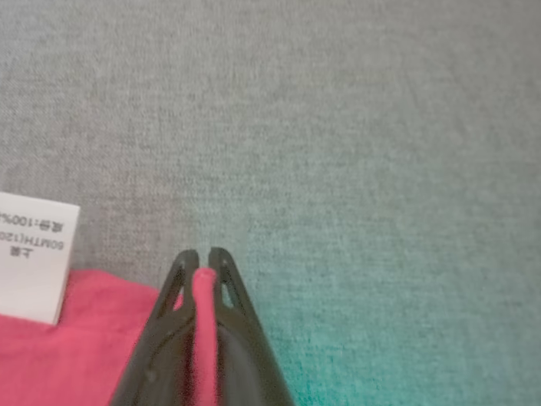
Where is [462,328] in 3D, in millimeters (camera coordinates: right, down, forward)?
(55, 37, 117)

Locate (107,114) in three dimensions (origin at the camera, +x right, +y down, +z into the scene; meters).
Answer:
(-0.058, -0.032, 0.130)

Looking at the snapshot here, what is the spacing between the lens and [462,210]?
5.32 inches

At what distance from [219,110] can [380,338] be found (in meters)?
0.091

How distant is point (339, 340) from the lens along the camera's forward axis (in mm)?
109

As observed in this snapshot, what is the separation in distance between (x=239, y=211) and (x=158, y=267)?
3.1cm

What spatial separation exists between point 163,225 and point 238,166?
0.107 feet

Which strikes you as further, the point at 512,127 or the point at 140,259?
the point at 512,127

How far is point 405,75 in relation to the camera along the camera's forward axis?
0.160 m

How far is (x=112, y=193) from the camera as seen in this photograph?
11.7cm

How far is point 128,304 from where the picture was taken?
0.316 ft

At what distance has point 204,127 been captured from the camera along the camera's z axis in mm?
134

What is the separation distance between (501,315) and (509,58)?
10.9cm

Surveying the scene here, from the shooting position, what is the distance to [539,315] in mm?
123

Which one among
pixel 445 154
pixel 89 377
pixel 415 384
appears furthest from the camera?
pixel 445 154

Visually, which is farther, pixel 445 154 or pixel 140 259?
pixel 445 154

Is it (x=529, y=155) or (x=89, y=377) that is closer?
(x=89, y=377)

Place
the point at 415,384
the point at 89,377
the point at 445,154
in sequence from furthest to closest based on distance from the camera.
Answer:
the point at 445,154
the point at 415,384
the point at 89,377

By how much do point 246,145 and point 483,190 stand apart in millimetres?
80

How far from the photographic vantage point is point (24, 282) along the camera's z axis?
8.9 cm

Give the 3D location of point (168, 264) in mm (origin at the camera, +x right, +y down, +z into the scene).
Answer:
(-30, 18, 109)

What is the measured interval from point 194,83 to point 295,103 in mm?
38

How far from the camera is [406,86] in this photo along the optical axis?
15.7 cm
